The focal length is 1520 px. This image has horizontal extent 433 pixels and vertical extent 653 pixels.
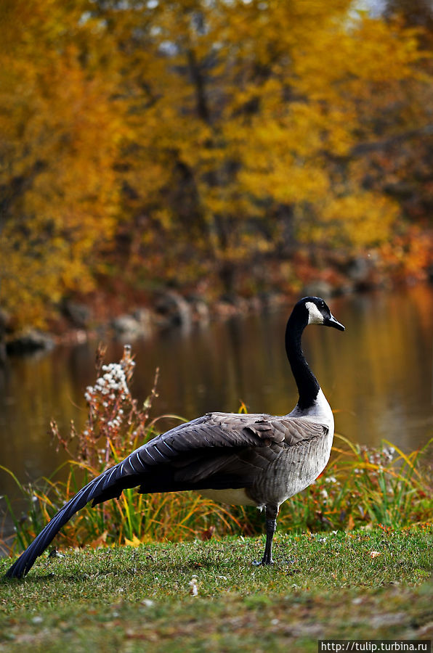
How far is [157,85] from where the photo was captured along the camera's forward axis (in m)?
65.4

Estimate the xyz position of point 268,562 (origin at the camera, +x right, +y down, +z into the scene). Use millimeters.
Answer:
(352, 1600, 10273)

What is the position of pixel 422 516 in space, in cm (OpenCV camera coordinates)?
(196, 182, 1448)

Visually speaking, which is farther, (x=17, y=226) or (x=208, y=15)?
(x=208, y=15)

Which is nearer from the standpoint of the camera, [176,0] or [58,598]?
[58,598]

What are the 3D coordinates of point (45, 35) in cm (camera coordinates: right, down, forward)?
(-577, -981, 5119)

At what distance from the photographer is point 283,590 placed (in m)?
8.57

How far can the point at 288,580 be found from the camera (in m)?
9.26

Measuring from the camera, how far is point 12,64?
45344 millimetres

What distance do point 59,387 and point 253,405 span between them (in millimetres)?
10114

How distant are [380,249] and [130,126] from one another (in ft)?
55.0

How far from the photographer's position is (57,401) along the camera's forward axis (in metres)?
32.0

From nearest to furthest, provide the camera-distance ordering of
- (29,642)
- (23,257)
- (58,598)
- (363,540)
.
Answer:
(29,642)
(58,598)
(363,540)
(23,257)

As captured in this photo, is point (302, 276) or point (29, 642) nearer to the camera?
point (29, 642)

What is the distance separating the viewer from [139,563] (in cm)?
1093

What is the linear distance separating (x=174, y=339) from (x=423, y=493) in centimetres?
3438

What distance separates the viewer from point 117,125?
5662 cm

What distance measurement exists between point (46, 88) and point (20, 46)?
3932 mm

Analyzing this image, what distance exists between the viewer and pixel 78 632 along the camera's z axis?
721cm

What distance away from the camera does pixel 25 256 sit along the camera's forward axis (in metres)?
50.8

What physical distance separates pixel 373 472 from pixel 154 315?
4609 centimetres

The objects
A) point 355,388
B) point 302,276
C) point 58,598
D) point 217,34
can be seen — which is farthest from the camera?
point 302,276

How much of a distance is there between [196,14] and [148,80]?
17.1 ft
